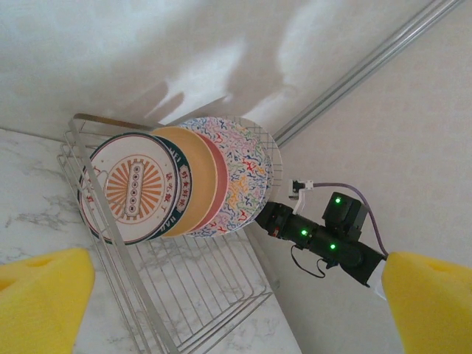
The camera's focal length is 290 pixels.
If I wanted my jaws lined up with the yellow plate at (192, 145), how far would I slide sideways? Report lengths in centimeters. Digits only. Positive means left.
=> +8.1
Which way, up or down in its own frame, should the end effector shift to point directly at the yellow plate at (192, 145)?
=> down
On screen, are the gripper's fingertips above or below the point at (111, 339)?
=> above
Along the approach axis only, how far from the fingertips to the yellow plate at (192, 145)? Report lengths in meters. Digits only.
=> 0.392
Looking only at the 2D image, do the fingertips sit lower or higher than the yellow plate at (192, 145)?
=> lower
